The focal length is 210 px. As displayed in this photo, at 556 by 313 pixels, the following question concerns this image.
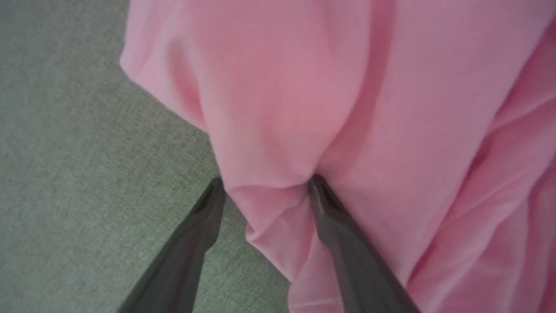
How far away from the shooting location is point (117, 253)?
0.126m

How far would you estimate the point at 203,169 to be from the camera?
0.110 metres

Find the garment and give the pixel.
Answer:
[348, 86]

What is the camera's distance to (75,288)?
0.445 feet

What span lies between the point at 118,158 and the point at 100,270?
77mm

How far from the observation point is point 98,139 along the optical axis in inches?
4.59

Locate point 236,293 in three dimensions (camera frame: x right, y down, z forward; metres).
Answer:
(-0.022, 0.077, 0.113)

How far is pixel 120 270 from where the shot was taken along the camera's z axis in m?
0.127

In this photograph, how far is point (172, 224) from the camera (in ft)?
0.380

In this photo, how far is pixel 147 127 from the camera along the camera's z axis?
4.42 inches

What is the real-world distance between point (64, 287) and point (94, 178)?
91mm

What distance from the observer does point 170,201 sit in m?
0.115

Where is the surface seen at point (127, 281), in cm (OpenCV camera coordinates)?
(-9.2, 8.0, 12.6)

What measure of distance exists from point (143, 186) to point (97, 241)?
5.3 centimetres

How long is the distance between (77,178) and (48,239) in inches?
2.25
